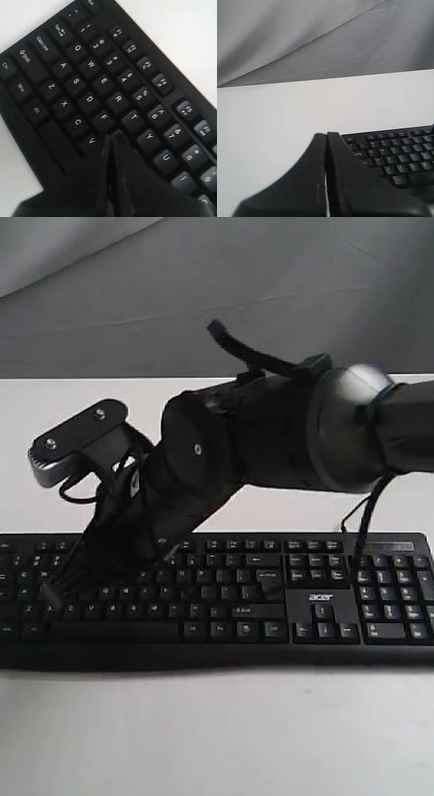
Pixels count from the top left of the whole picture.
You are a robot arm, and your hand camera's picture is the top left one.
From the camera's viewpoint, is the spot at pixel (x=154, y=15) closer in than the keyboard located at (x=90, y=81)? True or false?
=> False
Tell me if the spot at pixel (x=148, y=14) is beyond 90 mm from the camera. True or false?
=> True
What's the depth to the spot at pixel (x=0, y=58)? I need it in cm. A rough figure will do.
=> ~20 cm
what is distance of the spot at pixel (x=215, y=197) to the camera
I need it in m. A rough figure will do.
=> ~0.16 m
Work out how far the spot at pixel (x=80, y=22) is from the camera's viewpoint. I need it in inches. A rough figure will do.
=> ~8 in
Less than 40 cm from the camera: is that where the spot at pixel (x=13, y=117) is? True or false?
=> True
